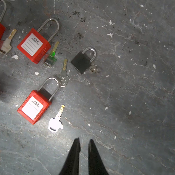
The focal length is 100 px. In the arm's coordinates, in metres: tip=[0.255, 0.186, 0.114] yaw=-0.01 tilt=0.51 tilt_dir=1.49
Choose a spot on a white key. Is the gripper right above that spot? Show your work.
White key: pixel (54, 123)
Where the gripper would land: (81, 116)
Error right in the picture ≈ -0.052 m
Error up in the picture ≈ -0.013 m
Picture right, in the arm's axes = (cos(yaw), sin(yaw)) = (cos(-0.01), sin(-0.01)) = (1.000, -0.010)
Picture up, in the arm's axes = (-sin(yaw), cos(yaw)) = (0.010, 1.000)
Move = error right × picture right + error up × picture up = -0.052 × (1.000, -0.010) + (-0.013) × (0.010, 1.000) = (-0.052, -0.012) m
Goal = tip + move = (0.255, 0.186) + (-0.052, -0.012) = (0.203, 0.174) m
Distance to move = √((-0.052)² + (-0.012)²) = 0.053 m
Lined up (within 0.02 m)? 0.053 ≥ 0.02, so no
